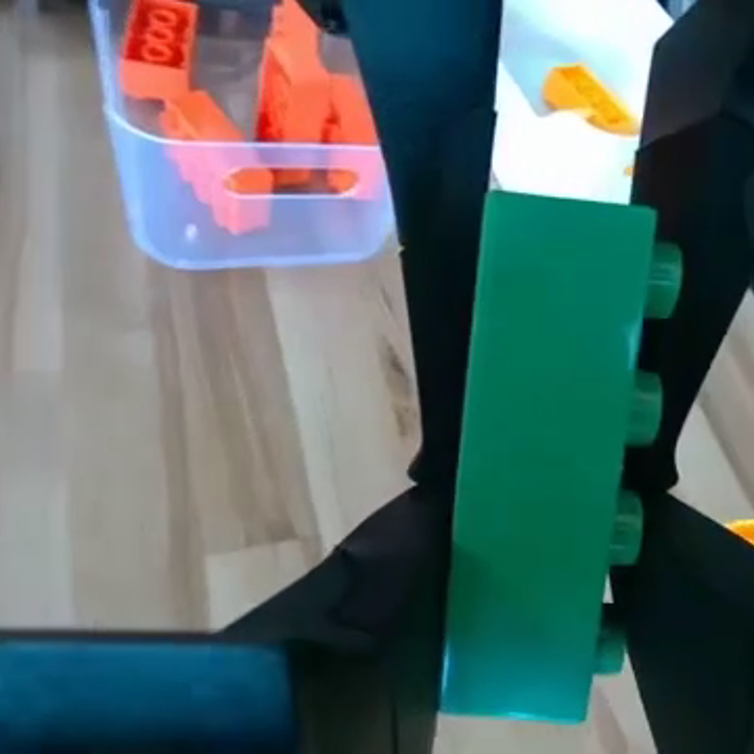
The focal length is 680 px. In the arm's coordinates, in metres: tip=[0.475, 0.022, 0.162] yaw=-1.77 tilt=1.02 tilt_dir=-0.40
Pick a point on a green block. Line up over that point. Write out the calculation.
Green block: at (562, 405)
Going straight down, the gripper lands at: (542, 501)
Error right in the picture ≈ -0.010 m (measured in the arm's xy plane; from this camera angle, the point appears right of the landing spot)
Error up in the picture ≈ -0.003 m
Picture right, in the arm's axes = (cos(yaw), sin(yaw)) = (cos(-1.77), sin(-1.77)) = (-0.198, -0.980)
Picture up, in the arm's axes = (-sin(yaw), cos(yaw)) = (0.980, -0.198)
Move = error right × picture right + error up × picture up = -0.010 × (-0.198, -0.980) + (-0.003) × (0.980, -0.198) = (-0.001, 0.010) m
Goal = tip + move = (0.475, 0.022) + (-0.001, 0.010) = (0.474, 0.032) m
Distance to move = √((-0.001)² + 0.010²) = 0.010 m
Lined up to begin with (within 0.02 m)? 0.010 < 0.02, so yes
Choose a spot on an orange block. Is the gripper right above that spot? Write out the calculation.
Orange block: at (166, 34)
Going straight down, the gripper lands at: (542, 501)
Error right in the picture ≈ -0.145 m
Error up in the picture ≈ 0.312 m
Picture right, in the arm's axes = (cos(yaw), sin(yaw)) = (cos(-1.77), sin(-1.77)) = (-0.198, -0.980)
Picture up, in the arm's axes = (-sin(yaw), cos(yaw)) = (0.980, -0.198)
Move = error right × picture right + error up × picture up = -0.145 × (-0.198, -0.980) + 0.312 × (0.980, -0.198) = (0.334, 0.080) m
Goal = tip + move = (0.475, 0.022) + (0.334, 0.080) = (0.809, 0.102) m
Distance to move = √(0.334² + 0.080²) = 0.343 m
Lined up (within 0.02 m)? 0.343 ≥ 0.02, so no
